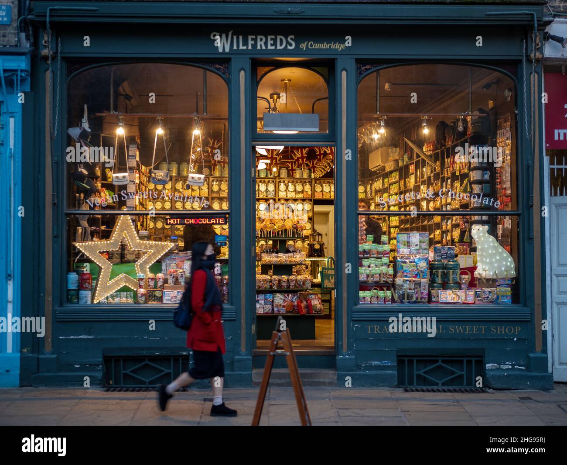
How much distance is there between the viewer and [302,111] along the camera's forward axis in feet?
28.4

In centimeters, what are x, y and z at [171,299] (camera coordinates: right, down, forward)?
(-155, 93, 840)

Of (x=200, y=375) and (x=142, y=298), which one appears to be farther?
(x=142, y=298)

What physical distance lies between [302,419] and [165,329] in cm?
310

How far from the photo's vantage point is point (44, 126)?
26.6 ft

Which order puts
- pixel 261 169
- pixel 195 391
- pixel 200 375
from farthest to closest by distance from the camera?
pixel 261 169 → pixel 195 391 → pixel 200 375

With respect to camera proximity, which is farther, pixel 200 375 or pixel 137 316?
pixel 137 316

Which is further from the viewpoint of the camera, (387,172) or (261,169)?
(261,169)

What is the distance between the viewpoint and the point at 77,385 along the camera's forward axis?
26.3ft

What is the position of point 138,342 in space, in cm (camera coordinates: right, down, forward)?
(-193, 146, 809)

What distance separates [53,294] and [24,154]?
1916 millimetres

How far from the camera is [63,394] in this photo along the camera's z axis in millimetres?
7688

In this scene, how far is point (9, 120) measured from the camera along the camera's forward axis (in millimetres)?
8109

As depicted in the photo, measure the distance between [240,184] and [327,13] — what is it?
256 centimetres

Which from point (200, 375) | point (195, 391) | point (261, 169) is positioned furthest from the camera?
point (261, 169)

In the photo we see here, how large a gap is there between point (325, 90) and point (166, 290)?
3.62 metres

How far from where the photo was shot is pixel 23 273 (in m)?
8.07

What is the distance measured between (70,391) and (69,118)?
363 centimetres

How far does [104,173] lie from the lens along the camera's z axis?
27.9ft

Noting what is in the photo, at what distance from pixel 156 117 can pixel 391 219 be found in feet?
11.9

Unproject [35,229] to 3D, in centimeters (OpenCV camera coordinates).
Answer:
(-331, -4, 809)

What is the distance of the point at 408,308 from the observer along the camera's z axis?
8273 millimetres

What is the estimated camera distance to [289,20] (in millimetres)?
8062
